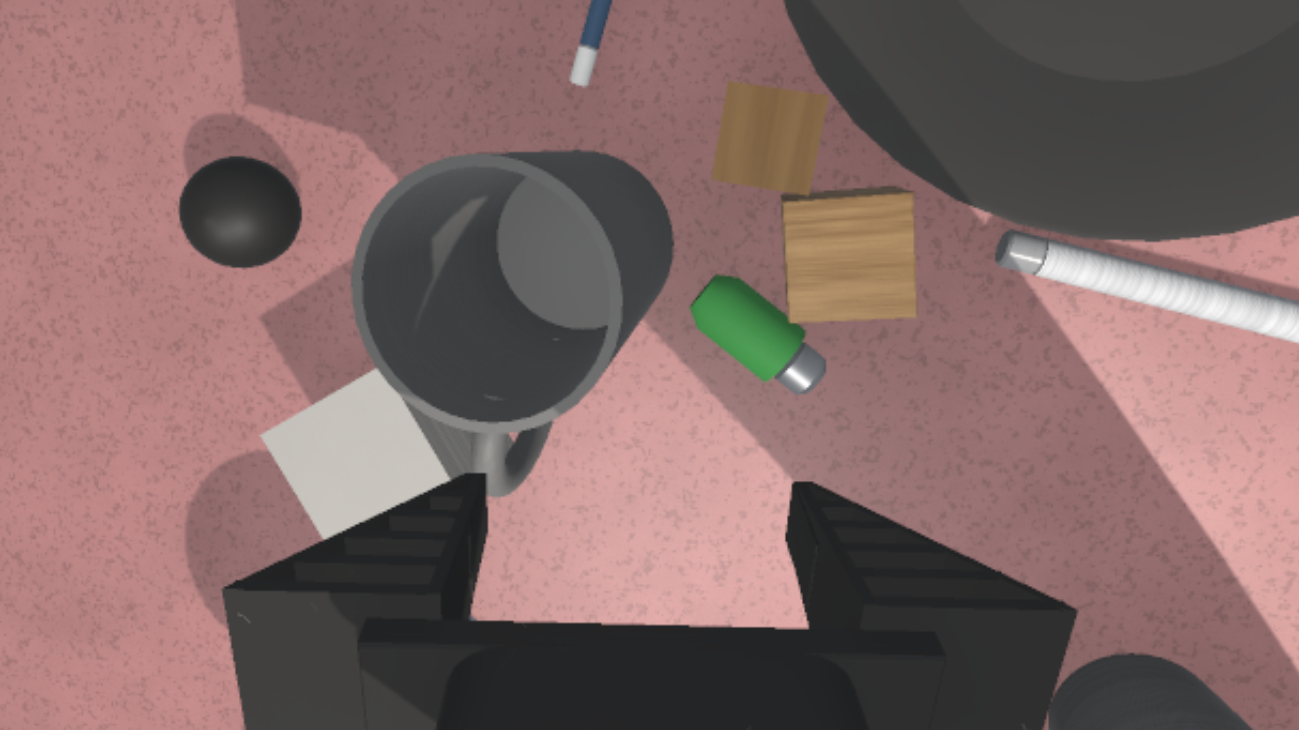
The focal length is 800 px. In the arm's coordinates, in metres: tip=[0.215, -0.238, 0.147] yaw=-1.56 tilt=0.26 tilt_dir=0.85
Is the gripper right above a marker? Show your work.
Marker: pixel (1182, 292)
Going straight down, the gripper lands at: (692, 352)
Gap right in the picture ~ 0.157 m
Gap up in the picture ~ 0.037 m
Picture right, in the arm's axes = (cos(yaw), sin(yaw)) = (cos(-1.56), sin(-1.56)) = (0.011, -1.000)
Picture up, in the arm's axes = (-sin(yaw), cos(yaw)) = (1.000, 0.011)
Move = gap right * picture right + gap up * picture up = 0.157 * (0.011, -1.000) + 0.037 * (1.000, 0.011) = (0.039, -0.157) m
Target = tip + move = (0.215, -0.238) + (0.039, -0.157) = (0.254, -0.395) m
Length of the move = sqrt(0.039**2 + (-0.157)**2) = 0.162 m
Lined up (within 0.02 m)? 0.162 >= 0.02, so no
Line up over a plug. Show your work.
Plug: pixel (756, 335)
Going straight down, the gripper lands at: (692, 352)
Gap right in the picture ~ 0.023 m
Gap up in the picture ~ 0.015 m
Picture right, in the arm's axes = (cos(yaw), sin(yaw)) = (cos(-1.56), sin(-1.56)) = (0.011, -1.000)
Picture up, in the arm's axes = (-sin(yaw), cos(yaw)) = (1.000, 0.011)
Move = gap right * picture right + gap up * picture up = 0.023 * (0.011, -1.000) + 0.015 * (1.000, 0.011) = (0.015, -0.023) m
Target = tip + move = (0.215, -0.238) + (0.015, -0.023) = (0.230, -0.261) m
Length of the move = sqrt(0.015**2 + (-0.023)**2) = 0.027 m
Lined up before the move (within 0.02 m)? 0.027 >= 0.02, so no
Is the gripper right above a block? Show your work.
Block: pixel (769, 138)
Going straight down, the gripper lands at: (692, 352)
Gap right in the picture ~ 0.023 m
Gap up in the picture ~ 0.082 m
Picture right, in the arm's axes = (cos(yaw), sin(yaw)) = (cos(-1.56), sin(-1.56)) = (0.011, -1.000)
Picture up, in the arm's axes = (-sin(yaw), cos(yaw)) = (1.000, 0.011)
Move = gap right * picture right + gap up * picture up = 0.023 * (0.011, -1.000) + 0.082 * (1.000, 0.011) = (0.082, -0.022) m
Target = tip + move = (0.215, -0.238) + (0.082, -0.022) = (0.297, -0.260) m
Length of the move = sqrt(0.082**2 + (-0.022)**2) = 0.085 m
Lined up (within 0.02 m)? 0.085 >= 0.02, so no
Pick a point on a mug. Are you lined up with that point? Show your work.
Mug: pixel (508, 290)
Going straight down, the gripper lands at: (692, 352)
Gap right in the picture ~ -0.071 m
Gap up in the picture ~ 0.021 m
Picture right, in the arm's axes = (cos(yaw), sin(yaw)) = (cos(-1.56), sin(-1.56)) = (0.011, -1.000)
Picture up, in the arm's axes = (-sin(yaw), cos(yaw)) = (1.000, 0.011)
Move = gap right * picture right + gap up * picture up = -0.071 * (0.011, -1.000) + 0.021 * (1.000, 0.011) = (0.020, 0.071) m
Target = tip + move = (0.215, -0.238) + (0.020, 0.071) = (0.235, -0.167) m
Length of the move = sqrt(0.020**2 + 0.071**2) = 0.074 m
Lined up (within 0.02 m)? 0.074 >= 0.02, so no
